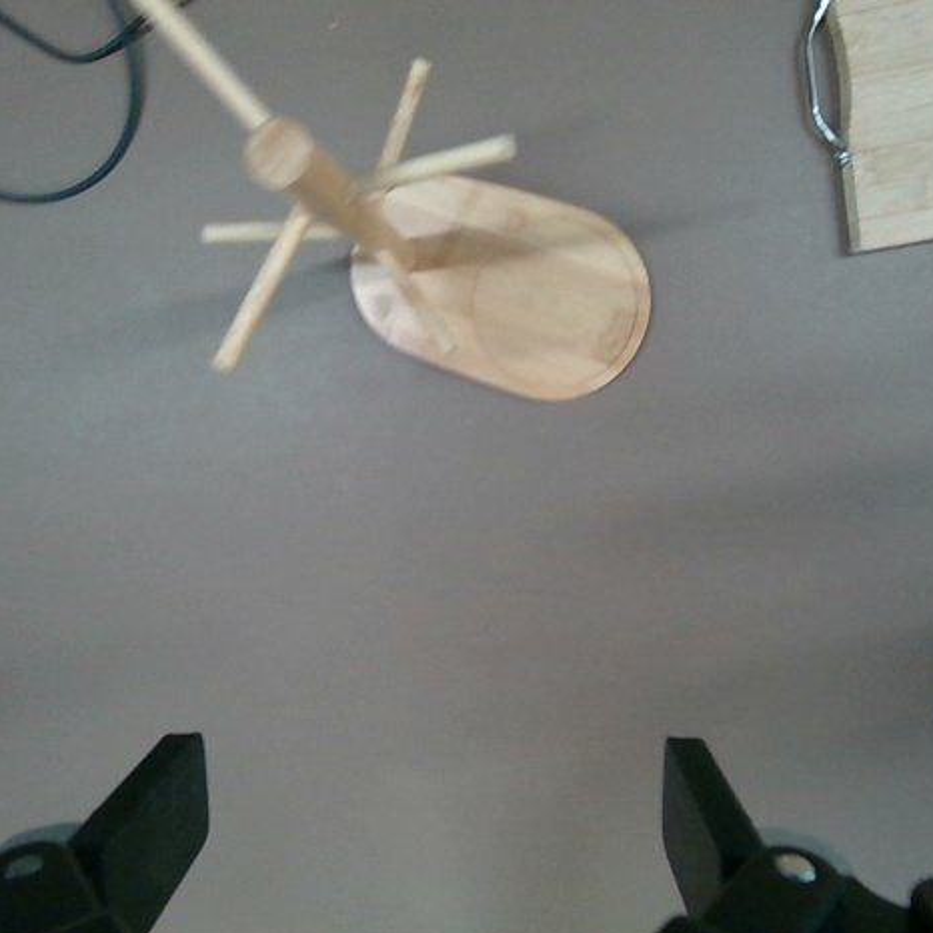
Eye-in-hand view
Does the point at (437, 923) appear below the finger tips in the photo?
yes
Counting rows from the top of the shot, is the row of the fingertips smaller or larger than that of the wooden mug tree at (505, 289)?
larger
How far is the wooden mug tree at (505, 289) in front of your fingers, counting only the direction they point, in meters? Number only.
0.410
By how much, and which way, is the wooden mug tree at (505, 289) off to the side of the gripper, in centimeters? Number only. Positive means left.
-2.6
